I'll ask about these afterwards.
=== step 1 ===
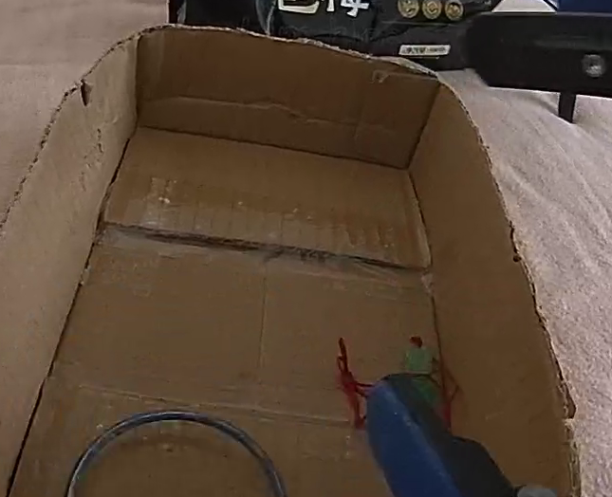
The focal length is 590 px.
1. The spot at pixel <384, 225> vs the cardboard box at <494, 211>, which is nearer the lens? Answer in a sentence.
The cardboard box at <494, 211> is the nearer one.
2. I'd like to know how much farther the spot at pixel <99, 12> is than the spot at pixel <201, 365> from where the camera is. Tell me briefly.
18.6 cm.
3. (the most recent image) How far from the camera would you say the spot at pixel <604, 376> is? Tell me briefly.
25.7 cm, roughly.
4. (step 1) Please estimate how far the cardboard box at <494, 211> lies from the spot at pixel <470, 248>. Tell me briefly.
Somewhere around 2.1 cm.
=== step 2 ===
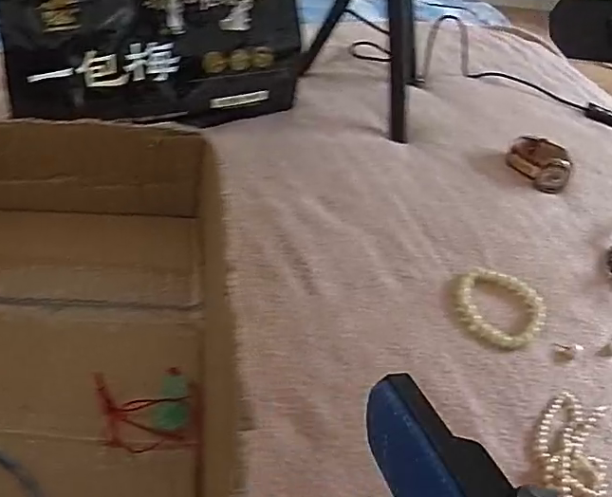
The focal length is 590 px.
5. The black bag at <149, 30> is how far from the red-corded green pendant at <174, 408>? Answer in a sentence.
It's about 28.2 cm.
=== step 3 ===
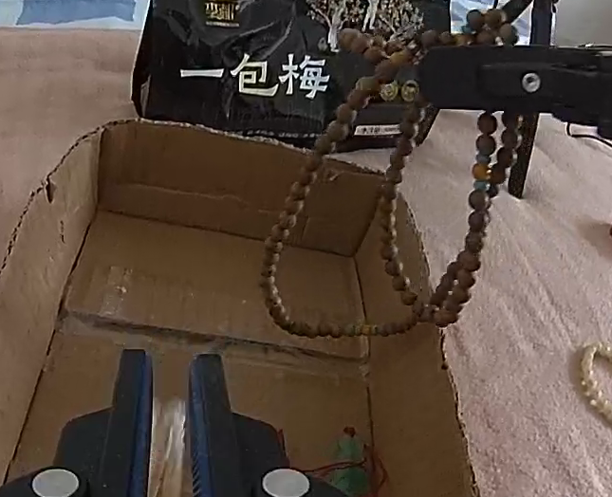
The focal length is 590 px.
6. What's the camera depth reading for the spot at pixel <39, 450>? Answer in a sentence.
It's roughly 21.1 cm from the lens.
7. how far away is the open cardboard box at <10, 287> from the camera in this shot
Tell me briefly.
About 20.5 cm from the camera.
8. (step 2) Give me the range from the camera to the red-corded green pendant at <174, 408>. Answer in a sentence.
That's 25.4 cm.
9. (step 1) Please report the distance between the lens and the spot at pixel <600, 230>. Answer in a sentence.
It's about 33.7 cm away.
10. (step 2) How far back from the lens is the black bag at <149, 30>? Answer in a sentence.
The depth is 40.1 cm.
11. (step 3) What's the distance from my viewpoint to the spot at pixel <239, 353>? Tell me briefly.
About 27.5 cm from the camera.
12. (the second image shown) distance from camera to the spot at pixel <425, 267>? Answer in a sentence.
The depth is 36.4 cm.
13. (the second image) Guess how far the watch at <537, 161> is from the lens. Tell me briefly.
Estimated at 45.9 cm.
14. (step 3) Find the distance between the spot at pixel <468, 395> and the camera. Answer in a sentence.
The camera is 30.2 cm from the spot at pixel <468, 395>.
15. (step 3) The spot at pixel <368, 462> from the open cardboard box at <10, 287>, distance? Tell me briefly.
Looks like 17.1 cm.
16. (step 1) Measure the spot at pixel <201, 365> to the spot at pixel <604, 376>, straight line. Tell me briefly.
Straight line: 19.4 cm.
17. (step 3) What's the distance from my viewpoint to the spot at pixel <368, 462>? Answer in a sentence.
It's about 25.1 cm away.
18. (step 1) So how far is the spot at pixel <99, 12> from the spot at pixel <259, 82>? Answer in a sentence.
I get 19.5 cm.
